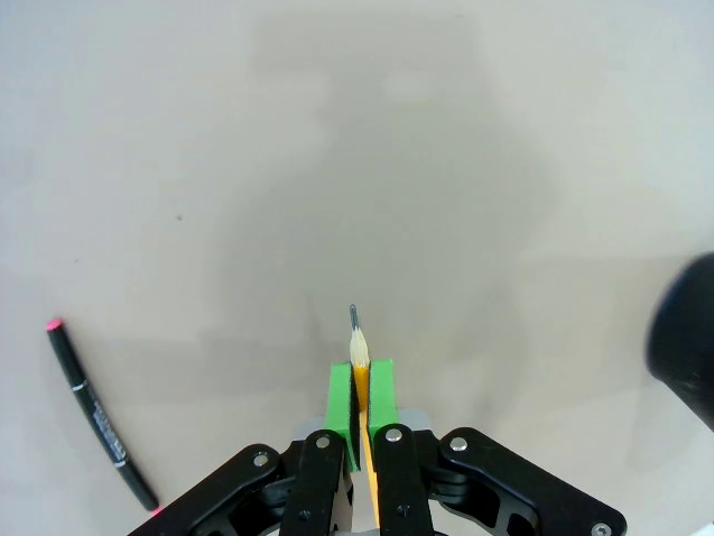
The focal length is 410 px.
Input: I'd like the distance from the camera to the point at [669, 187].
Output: Roughly 147 mm from the viewpoint.
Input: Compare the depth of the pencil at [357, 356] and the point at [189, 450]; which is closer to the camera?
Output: Should be the pencil at [357, 356].
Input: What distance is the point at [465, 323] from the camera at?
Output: Maybe 166 mm.
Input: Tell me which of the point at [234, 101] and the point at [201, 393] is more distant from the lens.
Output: Looks like the point at [201, 393].
